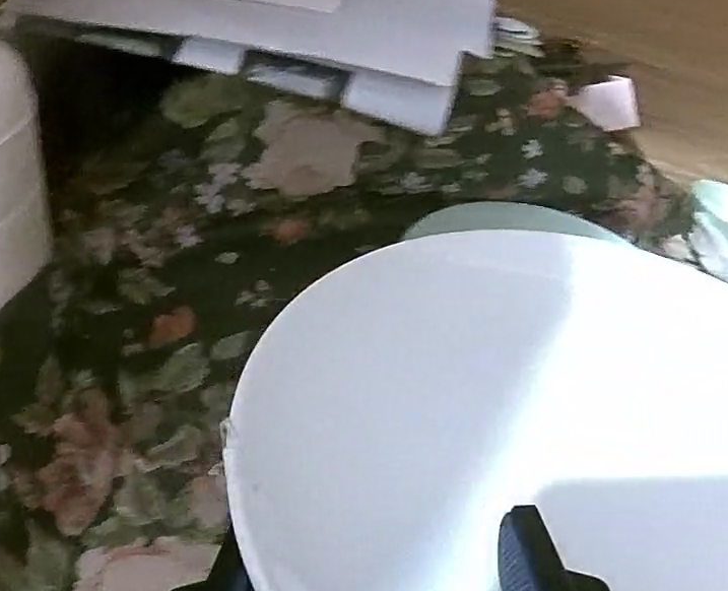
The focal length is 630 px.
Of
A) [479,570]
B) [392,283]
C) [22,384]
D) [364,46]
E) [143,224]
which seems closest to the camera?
[479,570]

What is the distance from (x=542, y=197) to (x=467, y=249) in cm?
20.0

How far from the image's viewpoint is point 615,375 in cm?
16.7

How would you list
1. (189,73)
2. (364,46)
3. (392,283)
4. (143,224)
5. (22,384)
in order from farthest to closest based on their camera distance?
(143,224) > (189,73) > (364,46) > (22,384) > (392,283)

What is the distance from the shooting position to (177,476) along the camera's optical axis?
0.212 metres

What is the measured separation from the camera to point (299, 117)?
11.53 inches

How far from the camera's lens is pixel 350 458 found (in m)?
0.127

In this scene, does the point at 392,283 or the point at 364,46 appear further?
the point at 364,46

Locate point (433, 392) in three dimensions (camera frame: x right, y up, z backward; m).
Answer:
(0.017, -0.023, -0.148)

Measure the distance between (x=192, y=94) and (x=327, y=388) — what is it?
197 millimetres

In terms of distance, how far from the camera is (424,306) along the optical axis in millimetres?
164

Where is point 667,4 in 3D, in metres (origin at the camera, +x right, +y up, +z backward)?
(0.215, 0.218, -0.380)

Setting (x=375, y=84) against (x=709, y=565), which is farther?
(x=375, y=84)

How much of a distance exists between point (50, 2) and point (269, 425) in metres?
0.234

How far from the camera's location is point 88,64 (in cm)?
30.0

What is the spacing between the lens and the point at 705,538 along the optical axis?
0.434 feet

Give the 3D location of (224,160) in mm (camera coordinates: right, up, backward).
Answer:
(-70, 68, -304)

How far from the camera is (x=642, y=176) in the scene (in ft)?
1.260

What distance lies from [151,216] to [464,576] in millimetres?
253

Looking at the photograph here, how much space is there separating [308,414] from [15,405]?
12.2cm

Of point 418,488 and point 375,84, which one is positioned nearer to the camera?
point 418,488

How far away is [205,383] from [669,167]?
15.96 inches

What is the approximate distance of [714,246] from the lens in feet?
1.255
